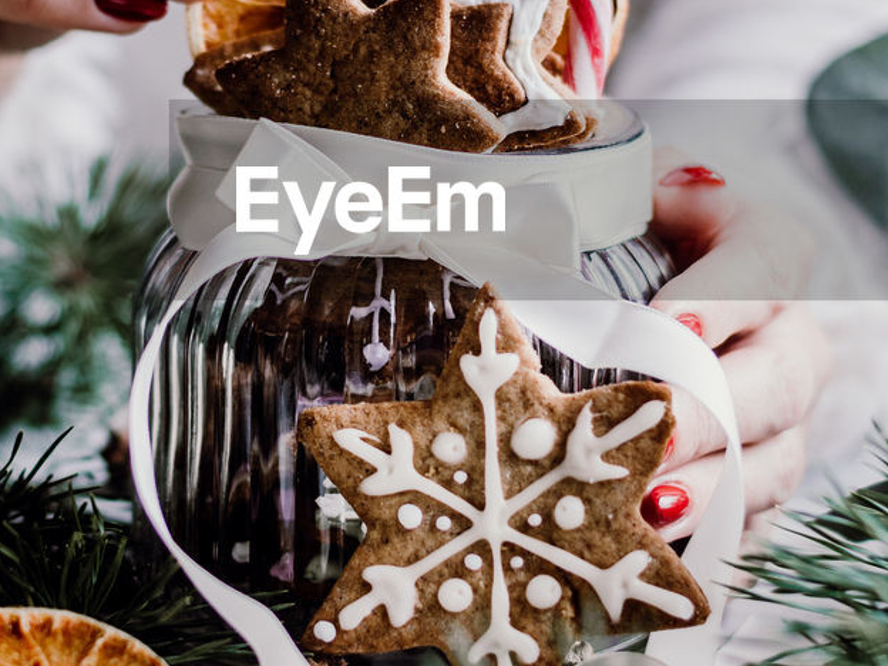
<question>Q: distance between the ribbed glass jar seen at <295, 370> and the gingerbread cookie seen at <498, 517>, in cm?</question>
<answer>~4.9 cm</answer>
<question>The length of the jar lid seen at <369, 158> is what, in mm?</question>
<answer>Roughly 91 mm at its longest.</answer>
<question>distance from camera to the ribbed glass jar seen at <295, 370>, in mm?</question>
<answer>About 383 mm.</answer>
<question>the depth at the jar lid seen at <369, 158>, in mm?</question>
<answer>Estimated at 373 mm.</answer>
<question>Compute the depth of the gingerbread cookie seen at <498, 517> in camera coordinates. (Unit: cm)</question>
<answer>About 36.6 cm.</answer>
